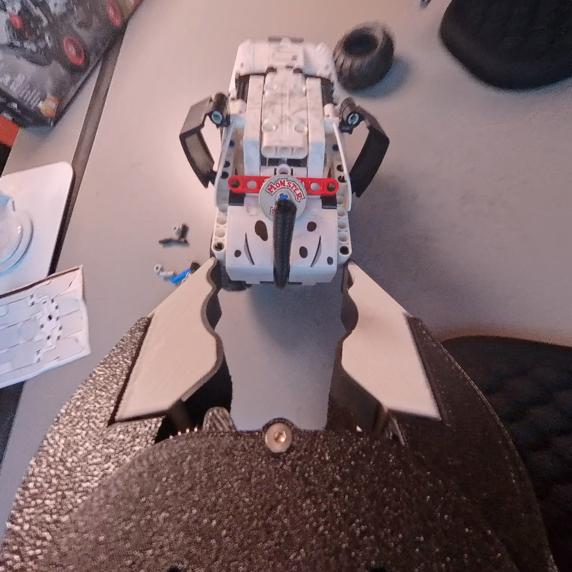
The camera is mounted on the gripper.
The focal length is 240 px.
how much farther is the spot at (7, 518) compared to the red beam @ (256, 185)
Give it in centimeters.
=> Roughly 10.5 centimetres farther from the camera.
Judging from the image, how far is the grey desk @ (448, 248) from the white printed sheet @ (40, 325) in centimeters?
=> They're about 41.1 centimetres apart.
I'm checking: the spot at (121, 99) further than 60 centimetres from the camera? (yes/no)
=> no
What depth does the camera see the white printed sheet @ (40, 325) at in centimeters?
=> The white printed sheet @ (40, 325) sits about 26.7 centimetres away.
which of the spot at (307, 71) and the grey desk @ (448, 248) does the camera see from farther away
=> The grey desk @ (448, 248) is the farther one.
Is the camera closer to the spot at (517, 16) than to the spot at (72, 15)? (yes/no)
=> yes
